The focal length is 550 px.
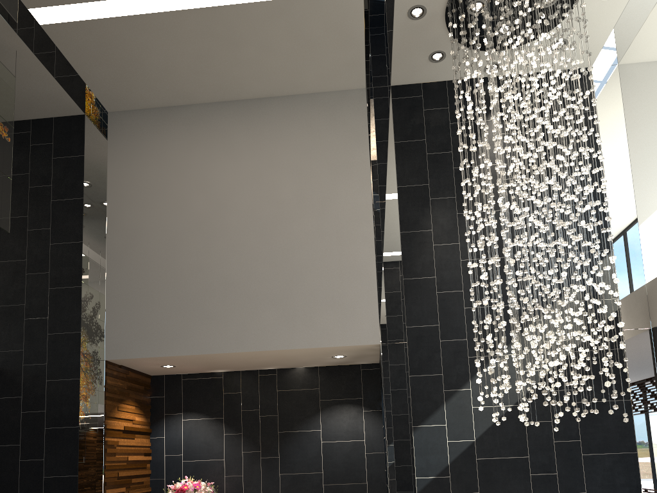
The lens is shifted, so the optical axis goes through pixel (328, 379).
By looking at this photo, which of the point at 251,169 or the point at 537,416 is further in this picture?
the point at 251,169

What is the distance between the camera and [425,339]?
618 centimetres

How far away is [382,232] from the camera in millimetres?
6394

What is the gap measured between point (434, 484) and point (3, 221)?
5.14 metres

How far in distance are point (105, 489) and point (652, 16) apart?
775 centimetres

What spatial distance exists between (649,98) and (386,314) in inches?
154

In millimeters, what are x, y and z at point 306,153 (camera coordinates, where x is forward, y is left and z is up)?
(6601, 264, 2700)

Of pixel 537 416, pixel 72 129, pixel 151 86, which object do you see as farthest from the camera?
pixel 72 129

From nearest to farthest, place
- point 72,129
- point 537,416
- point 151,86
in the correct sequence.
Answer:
point 537,416, point 151,86, point 72,129

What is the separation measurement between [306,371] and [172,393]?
1.89m

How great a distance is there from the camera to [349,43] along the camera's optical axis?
5.93 m

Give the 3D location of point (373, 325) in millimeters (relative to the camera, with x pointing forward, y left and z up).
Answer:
(6254, -511, 614)

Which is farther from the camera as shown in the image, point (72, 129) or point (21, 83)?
point (72, 129)

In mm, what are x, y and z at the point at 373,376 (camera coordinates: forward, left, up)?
(7480, -603, 40)

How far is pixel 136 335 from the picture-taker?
21.2 feet

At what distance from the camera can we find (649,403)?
5.89 metres

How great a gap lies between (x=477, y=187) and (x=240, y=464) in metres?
4.53

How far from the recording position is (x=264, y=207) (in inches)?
258

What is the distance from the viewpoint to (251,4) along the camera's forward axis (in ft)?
17.6

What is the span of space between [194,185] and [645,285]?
17.3ft

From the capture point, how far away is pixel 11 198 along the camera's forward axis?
269 inches

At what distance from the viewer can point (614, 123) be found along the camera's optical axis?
634 centimetres

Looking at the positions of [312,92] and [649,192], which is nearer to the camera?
[649,192]
